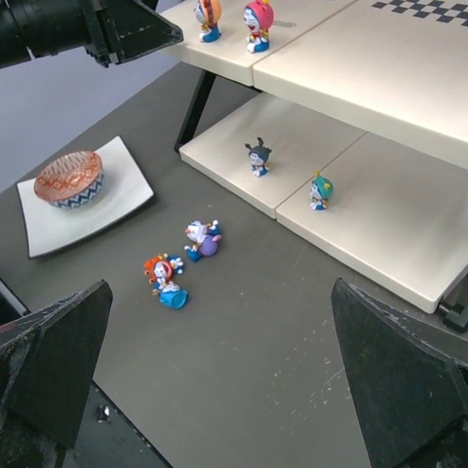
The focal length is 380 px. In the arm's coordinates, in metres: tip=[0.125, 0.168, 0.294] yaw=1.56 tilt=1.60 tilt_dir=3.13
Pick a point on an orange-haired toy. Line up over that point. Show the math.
Orange-haired toy: pixel (207, 19)
Going straight down, the gripper lands at: (287, 456)
Gap right in the image ≈ -0.025 m
Gap up in the image ≈ 0.355 m
Image right, in the arm's axes = (cos(yaw), sin(yaw)) = (cos(1.56), sin(1.56)) = (0.011, 1.000)
Image up, in the arm's axes = (-sin(yaw), cos(yaw)) = (-1.000, 0.011)
Move = gap right × image right + gap up × image up = -0.025 × (0.011, 1.000) + 0.355 × (-1.000, 0.011) = (-0.355, -0.021) m
Target = tip + move = (0.125, 0.168) + (-0.355, -0.021) = (-0.230, 0.147) m
Distance to move = √((-0.355)² + (-0.021)²) = 0.356 m
Lined up before the move (within 0.02 m)? 0.356 ≥ 0.02, so no
